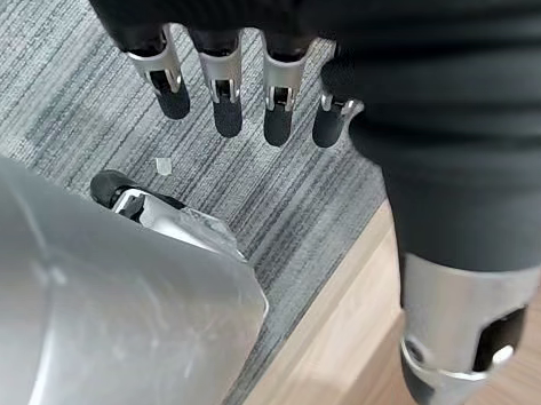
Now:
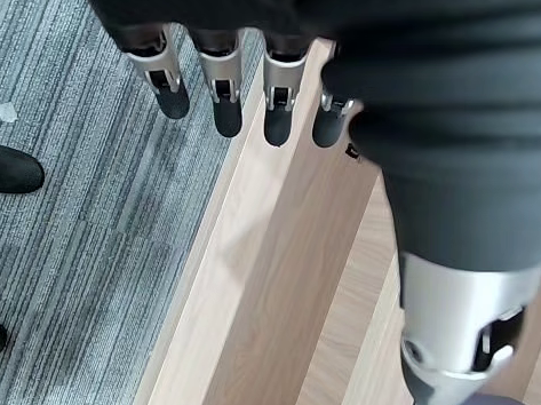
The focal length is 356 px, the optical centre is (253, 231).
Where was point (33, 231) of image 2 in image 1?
hidden
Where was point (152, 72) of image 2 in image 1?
on the gripper
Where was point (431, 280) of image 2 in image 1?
on the gripper
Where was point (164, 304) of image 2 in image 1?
[244, 391]
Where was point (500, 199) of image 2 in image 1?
on the gripper
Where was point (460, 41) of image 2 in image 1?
on the gripper
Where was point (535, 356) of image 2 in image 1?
out of view
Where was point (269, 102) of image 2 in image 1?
on the gripper
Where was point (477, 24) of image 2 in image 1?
on the gripper
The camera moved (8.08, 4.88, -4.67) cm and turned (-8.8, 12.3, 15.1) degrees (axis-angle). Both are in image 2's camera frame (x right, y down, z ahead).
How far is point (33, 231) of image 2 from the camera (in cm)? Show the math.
Same point in image 1: hidden, so can't triangulate
Estimated depth ≈ 55.2 cm
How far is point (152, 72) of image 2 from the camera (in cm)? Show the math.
Same point in image 1: it moves with the camera, so can't triangulate
Estimated depth ≈ 14.3 cm
